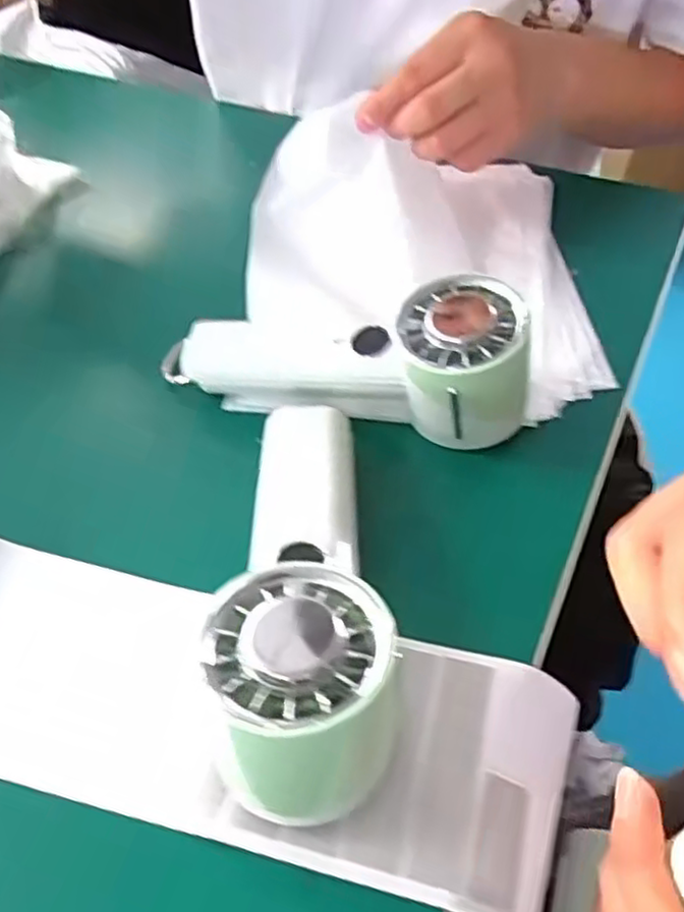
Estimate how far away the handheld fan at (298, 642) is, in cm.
27.2
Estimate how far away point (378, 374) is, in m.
0.34
